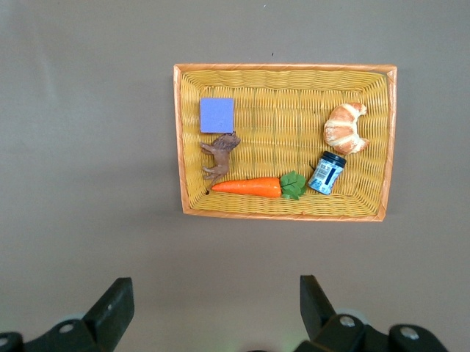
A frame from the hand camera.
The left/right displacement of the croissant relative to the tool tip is 20.5 centimeters to the right.
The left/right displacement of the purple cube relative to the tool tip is 2.2 centimeters to the left.
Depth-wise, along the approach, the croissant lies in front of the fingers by 37.1 centimeters.
